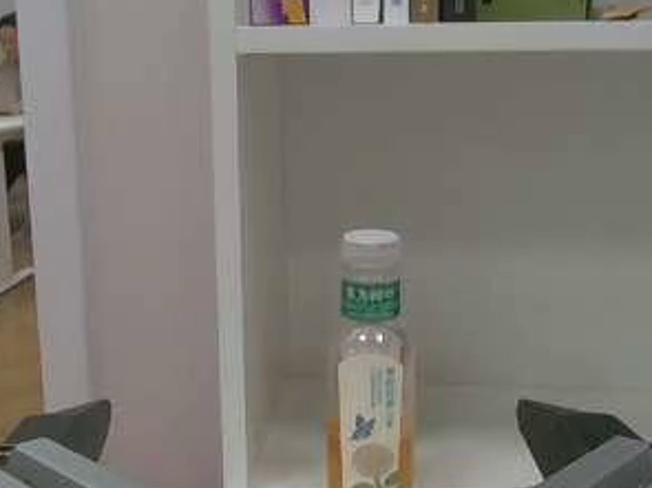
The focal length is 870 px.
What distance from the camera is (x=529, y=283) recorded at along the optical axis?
84.7 centimetres

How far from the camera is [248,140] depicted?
0.64 m

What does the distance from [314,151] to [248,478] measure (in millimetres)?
320

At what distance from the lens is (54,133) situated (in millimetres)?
848

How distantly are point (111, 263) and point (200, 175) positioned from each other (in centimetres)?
13.5

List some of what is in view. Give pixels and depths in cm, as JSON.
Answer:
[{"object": "green cap", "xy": [372, 296], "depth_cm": 59.7}]

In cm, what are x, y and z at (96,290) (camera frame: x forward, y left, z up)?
(89.9, 24.1, -4.8)

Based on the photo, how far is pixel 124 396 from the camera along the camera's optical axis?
0.93 meters

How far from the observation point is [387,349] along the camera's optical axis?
1.955ft

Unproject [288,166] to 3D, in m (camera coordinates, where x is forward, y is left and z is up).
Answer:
(0.836, 0.038, 0.075)

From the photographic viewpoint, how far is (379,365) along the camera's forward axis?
1.948 feet

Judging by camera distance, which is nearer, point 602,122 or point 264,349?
point 264,349

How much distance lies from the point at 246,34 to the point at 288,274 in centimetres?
33.4

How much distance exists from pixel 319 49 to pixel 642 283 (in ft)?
1.42

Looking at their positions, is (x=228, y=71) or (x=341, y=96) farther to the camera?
(x=341, y=96)

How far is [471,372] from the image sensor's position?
87.2cm

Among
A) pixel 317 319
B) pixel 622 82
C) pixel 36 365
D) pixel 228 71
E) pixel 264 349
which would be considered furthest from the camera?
pixel 36 365

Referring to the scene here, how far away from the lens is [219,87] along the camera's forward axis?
585 mm
